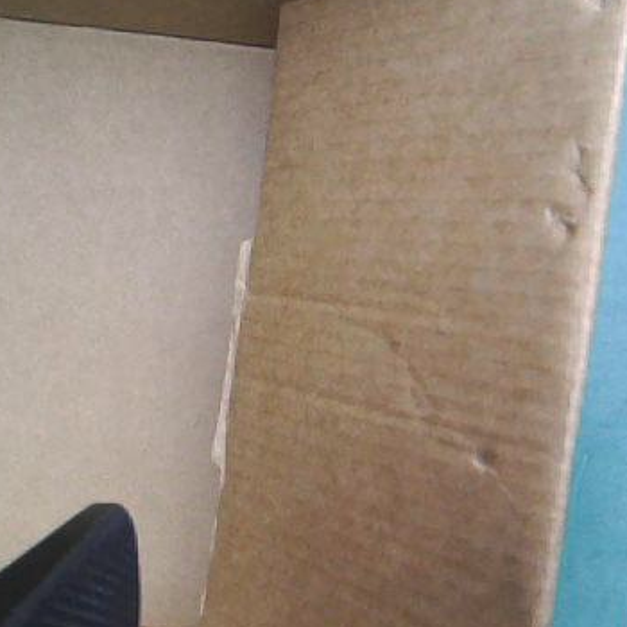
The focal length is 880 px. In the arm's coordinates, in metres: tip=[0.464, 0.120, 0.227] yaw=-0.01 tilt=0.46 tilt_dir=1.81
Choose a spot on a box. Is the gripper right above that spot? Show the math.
Box: pixel (33, 214)
Spot straight below the gripper: (438, 485)
Error right in the picture ≈ -0.124 m
Error up in the picture ≈ 0.079 m
Picture right, in the arm's axes = (cos(yaw), sin(yaw)) = (cos(-0.01), sin(-0.01)) = (1.000, -0.010)
Picture up, in the arm's axes = (-sin(yaw), cos(yaw)) = (0.010, 1.000)
Move = error right × picture right + error up × picture up = -0.124 × (1.000, -0.010) + 0.079 × (0.010, 1.000) = (-0.123, 0.080) m
Goal = tip + move = (0.464, 0.120) + (-0.123, 0.080) = (0.341, 0.200) m
Length of the move = √((-0.123)² + 0.080²) = 0.147 m
Lined up (within 0.02 m)? 0.147 ≥ 0.02, so no
